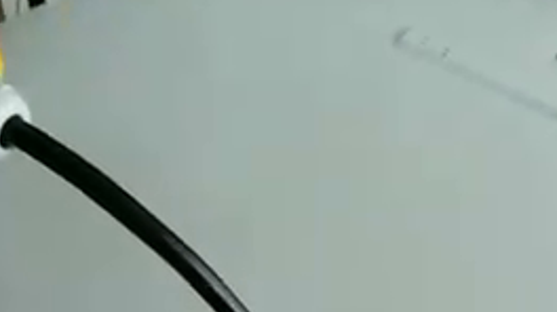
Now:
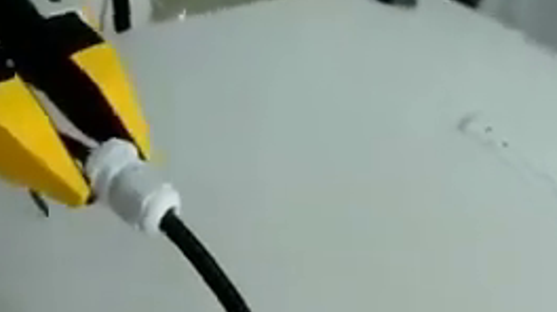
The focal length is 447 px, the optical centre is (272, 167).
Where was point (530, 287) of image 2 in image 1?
[498, 195]
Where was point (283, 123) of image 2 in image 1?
[206, 63]
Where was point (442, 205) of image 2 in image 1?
[386, 122]
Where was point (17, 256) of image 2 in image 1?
out of view
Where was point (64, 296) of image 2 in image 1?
out of view
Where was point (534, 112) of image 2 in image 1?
[475, 26]
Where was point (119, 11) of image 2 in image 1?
out of view
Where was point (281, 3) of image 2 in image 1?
out of view
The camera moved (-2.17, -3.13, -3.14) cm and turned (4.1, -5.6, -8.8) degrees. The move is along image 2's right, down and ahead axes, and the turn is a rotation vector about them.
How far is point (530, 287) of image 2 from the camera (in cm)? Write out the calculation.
Match in image 1: (498, 195)
Lens distortion: too large to triangulate
Depth by eye ≈ 34.3 cm
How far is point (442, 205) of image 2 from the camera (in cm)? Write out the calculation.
Match in image 1: (386, 122)
Lens distortion: too large to triangulate
Depth by eye ≈ 41.6 cm
